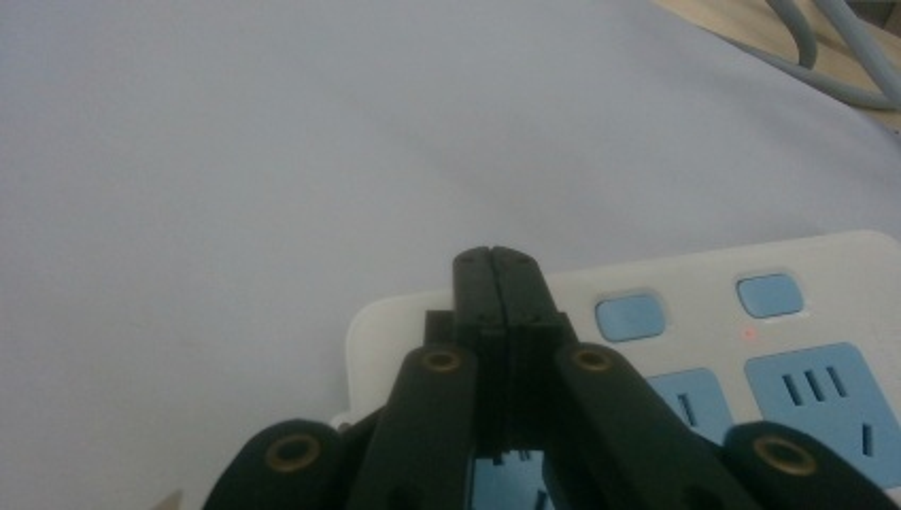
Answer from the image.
Q: If the goal is to get the white plastic power strip at (842,266) farther from the photo's vertical midline, should I tap its left or right side?
[1] right [2] left
A: 2
Q: Does dragging the white plastic power strip at (842,266) rightward take it away from the middle of the image?
[1] no [2] yes
A: 2
